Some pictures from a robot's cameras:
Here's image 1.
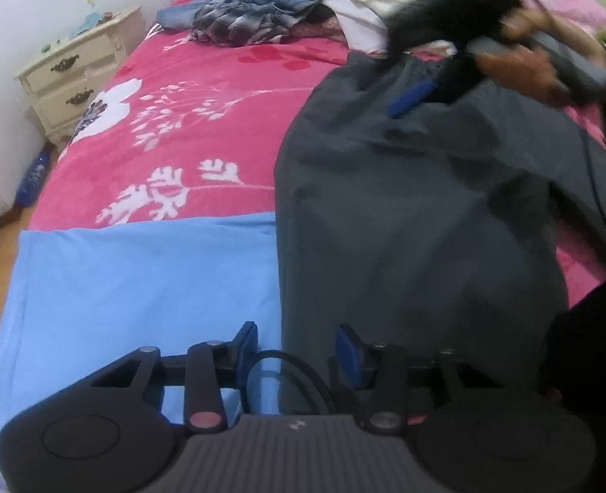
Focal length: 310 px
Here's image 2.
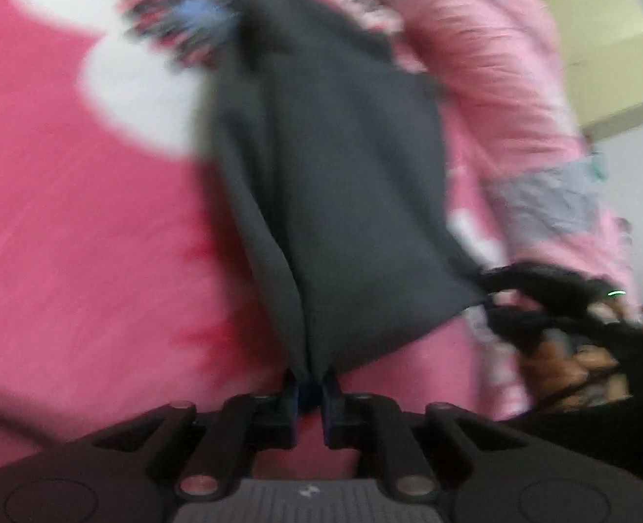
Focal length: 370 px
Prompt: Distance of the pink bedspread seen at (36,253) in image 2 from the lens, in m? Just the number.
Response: 0.101

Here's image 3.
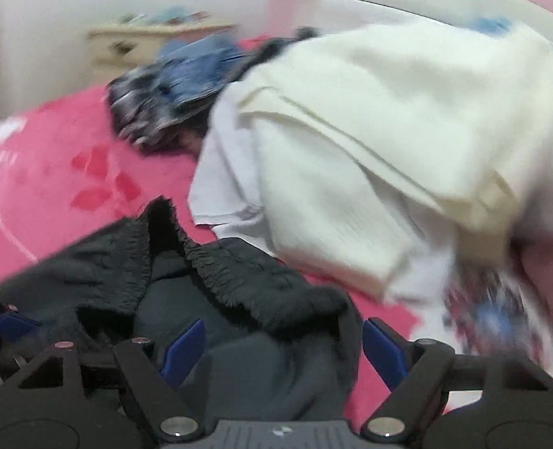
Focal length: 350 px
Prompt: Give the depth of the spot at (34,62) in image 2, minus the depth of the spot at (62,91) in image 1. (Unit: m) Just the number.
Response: -0.858

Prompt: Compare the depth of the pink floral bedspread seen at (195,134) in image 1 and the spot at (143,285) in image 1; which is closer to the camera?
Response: spot at (143,285) in image 1

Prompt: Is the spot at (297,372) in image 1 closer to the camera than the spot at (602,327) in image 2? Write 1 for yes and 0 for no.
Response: 1

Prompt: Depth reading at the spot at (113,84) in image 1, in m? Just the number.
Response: 0.488

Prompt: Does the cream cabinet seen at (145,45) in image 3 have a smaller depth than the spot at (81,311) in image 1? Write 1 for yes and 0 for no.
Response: 0

